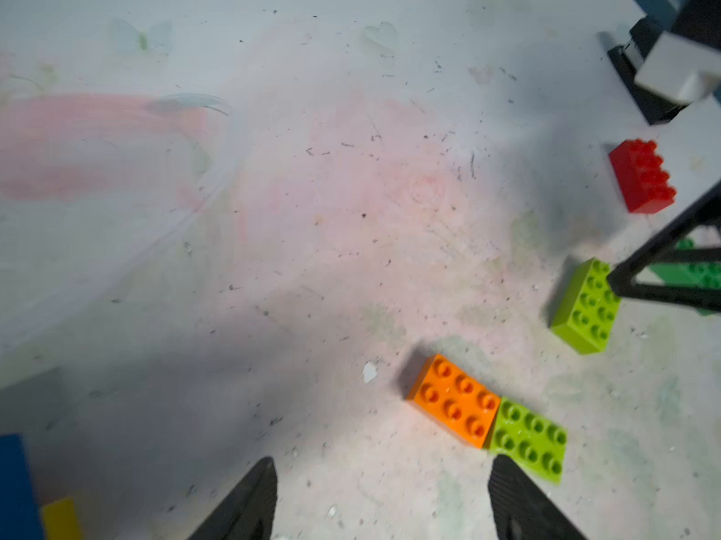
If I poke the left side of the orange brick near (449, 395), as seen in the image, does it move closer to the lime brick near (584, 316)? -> yes
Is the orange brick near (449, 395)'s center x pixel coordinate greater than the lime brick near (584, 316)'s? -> no
